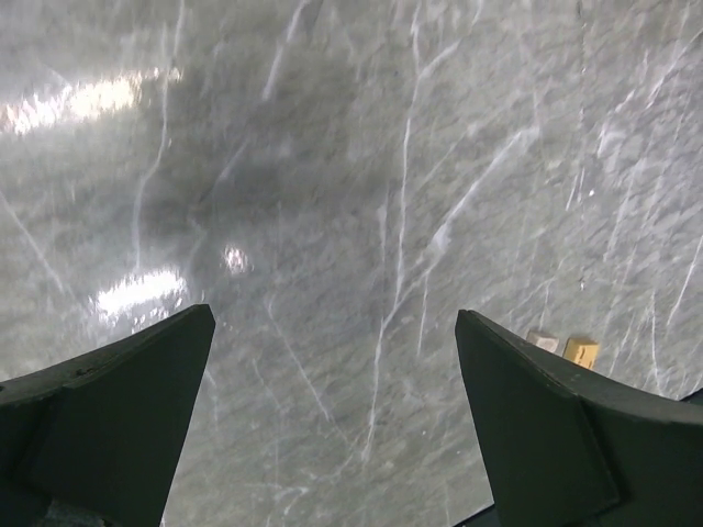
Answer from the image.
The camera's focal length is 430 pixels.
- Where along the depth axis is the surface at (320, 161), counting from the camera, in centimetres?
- Around 22.5 centimetres.
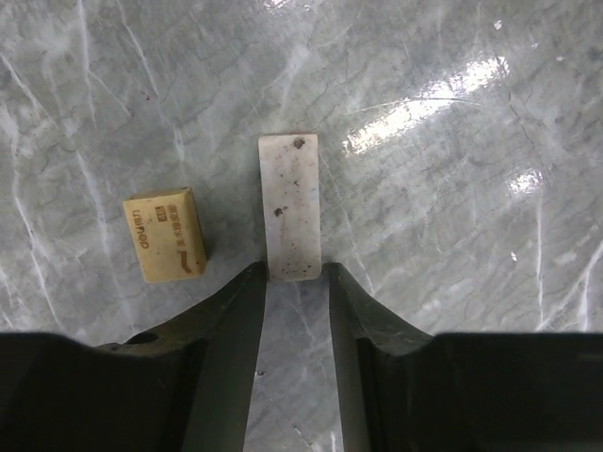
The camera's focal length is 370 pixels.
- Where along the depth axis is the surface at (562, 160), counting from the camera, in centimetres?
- Around 14.3 centimetres.
